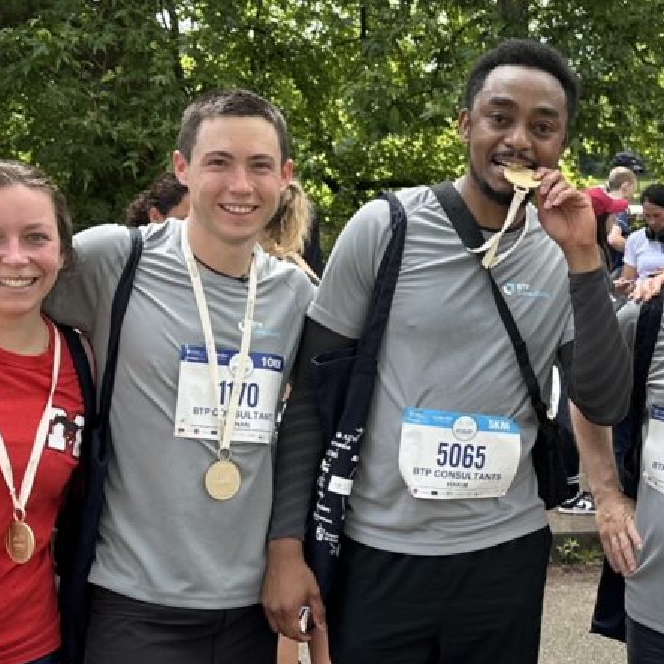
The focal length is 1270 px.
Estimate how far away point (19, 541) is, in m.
2.646
